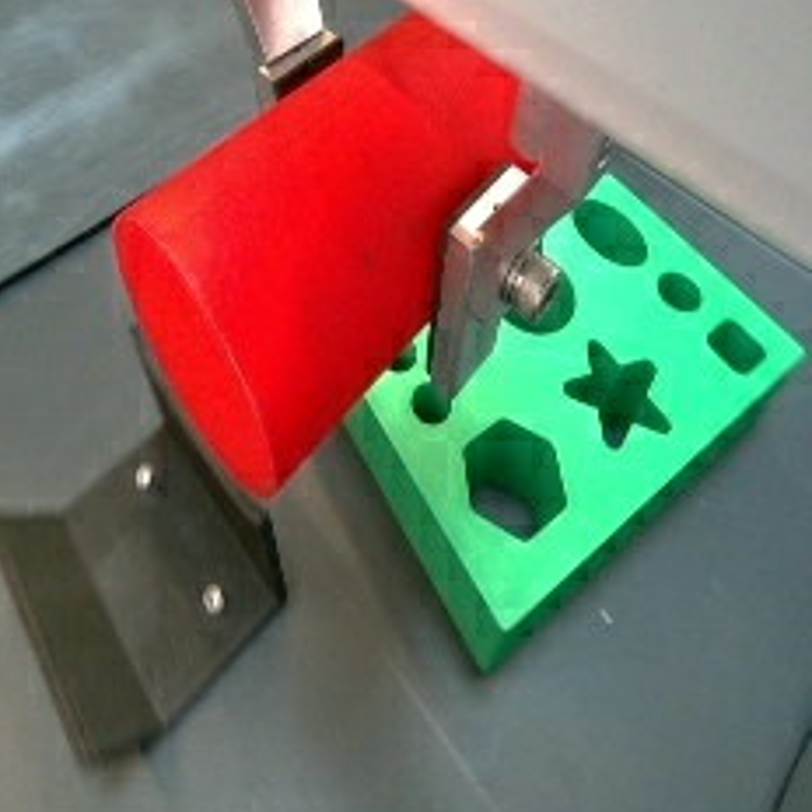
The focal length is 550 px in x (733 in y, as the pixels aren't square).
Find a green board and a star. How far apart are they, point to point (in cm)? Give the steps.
Green board: pixel (579, 425), depth ≈ 29.0 cm
Star: pixel (621, 393), depth ≈ 32.6 cm
Gap in the image plane ≈ 4.2 cm
Depth gap = 32.6 - 29.0 = 3.6 cm
Total distance = √(gap in the image plane² + depth gap²) = √(4.2² + 3.6²) = 5.5 cm
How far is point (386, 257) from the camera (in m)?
0.124
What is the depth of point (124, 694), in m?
0.262
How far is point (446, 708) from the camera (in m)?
0.272
